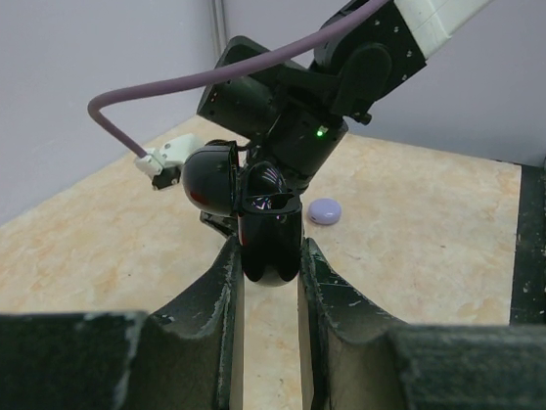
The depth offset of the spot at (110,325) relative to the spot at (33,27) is -533 millimeters.
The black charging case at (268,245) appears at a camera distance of 119 millimeters.
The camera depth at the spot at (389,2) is 259 millimeters.
